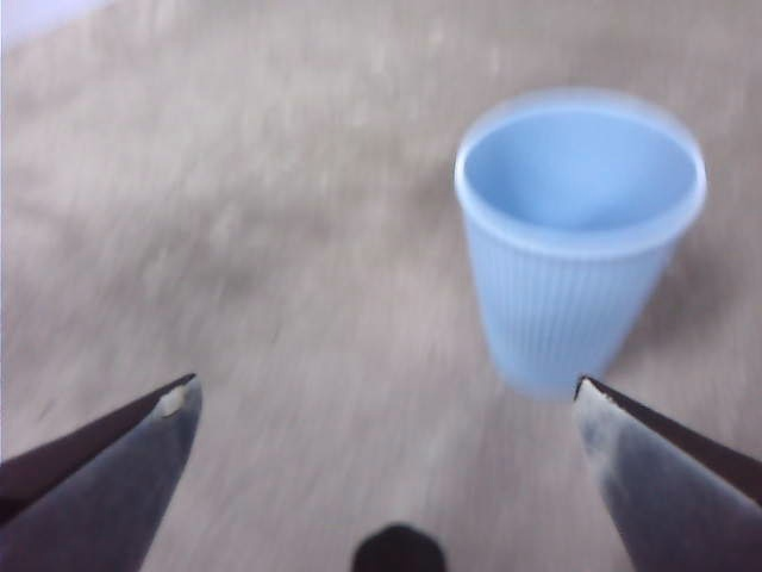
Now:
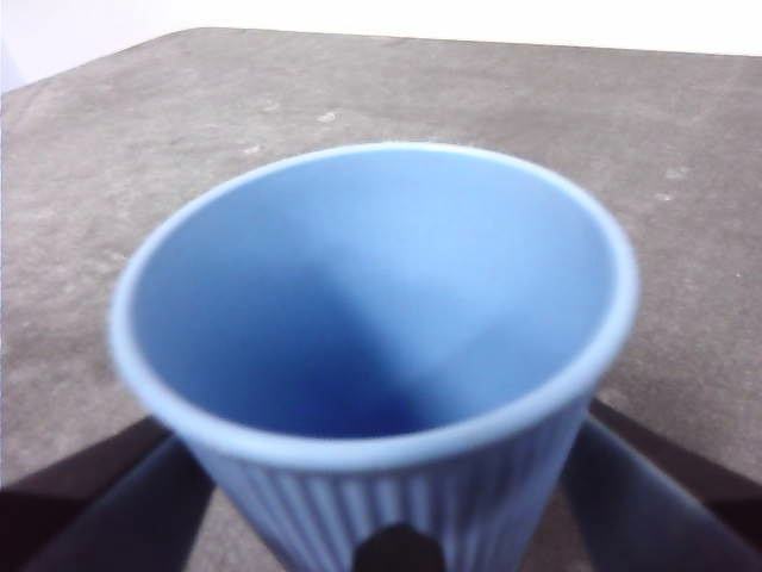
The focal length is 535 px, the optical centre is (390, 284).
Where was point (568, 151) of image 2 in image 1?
[650, 75]
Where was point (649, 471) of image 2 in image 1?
on the gripper
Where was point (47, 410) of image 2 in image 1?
[291, 260]
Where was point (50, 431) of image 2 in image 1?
[299, 272]
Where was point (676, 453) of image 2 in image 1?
on the gripper
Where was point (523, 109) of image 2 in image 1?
[610, 33]
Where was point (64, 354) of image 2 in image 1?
[288, 225]
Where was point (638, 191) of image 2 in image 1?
[708, 111]
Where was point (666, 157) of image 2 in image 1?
[732, 82]
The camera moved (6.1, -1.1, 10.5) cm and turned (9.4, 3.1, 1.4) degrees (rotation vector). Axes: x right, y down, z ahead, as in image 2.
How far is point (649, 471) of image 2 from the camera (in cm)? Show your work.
Match in image 1: it moves with the camera, so can't triangulate
Depth by eye ≈ 8.9 cm
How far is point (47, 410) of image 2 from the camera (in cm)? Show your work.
Match in image 1: (291, 260)
Lens distortion: small
Corrected for the turn = (291, 260) rotated by (-9.4, -3.1, -1.4) degrees = (260, 351)
Disparity in x = 260 − 47 = 213 px
Pixels from centre = 260 − 390 = -130 px
Depth = (focal length × move right − pixels from centre × move ahead) ÷ disparity = (535 × 6.1 − (-130) × 10.5) ÷ 213 = (3263.5 − (-1365)) ÷ 213 = 4628.5 ÷ 213 = 21.7 cm
